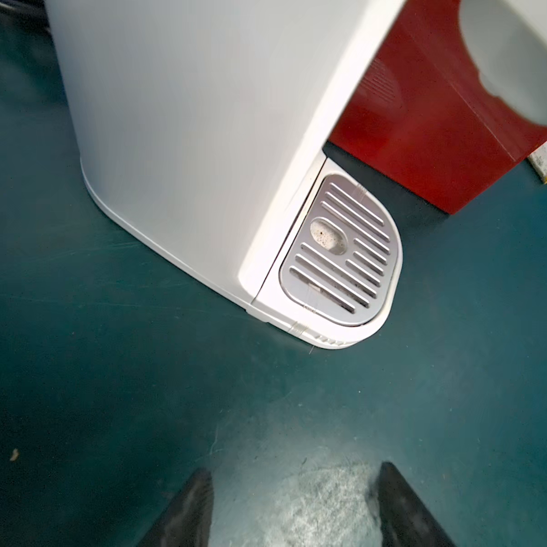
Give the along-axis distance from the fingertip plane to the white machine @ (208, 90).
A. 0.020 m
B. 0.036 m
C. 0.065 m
B.
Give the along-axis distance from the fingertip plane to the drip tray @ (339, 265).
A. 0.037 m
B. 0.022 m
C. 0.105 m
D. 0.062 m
C.
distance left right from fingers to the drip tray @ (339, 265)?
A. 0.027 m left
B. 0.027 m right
B.
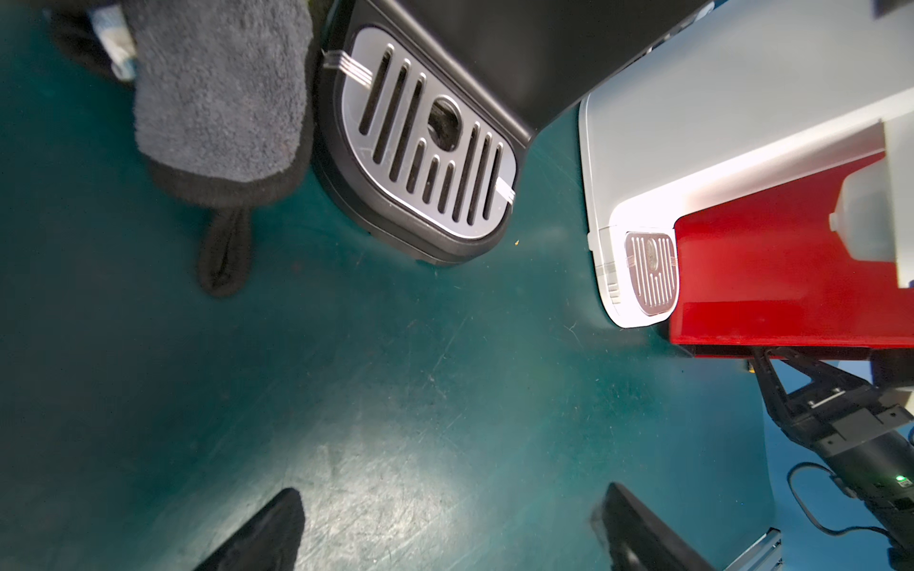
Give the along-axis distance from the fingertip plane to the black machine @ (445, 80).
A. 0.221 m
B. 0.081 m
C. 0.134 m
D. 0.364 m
C.
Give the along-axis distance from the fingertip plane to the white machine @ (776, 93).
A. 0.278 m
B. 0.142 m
B.
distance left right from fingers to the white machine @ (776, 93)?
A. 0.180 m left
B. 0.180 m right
B.
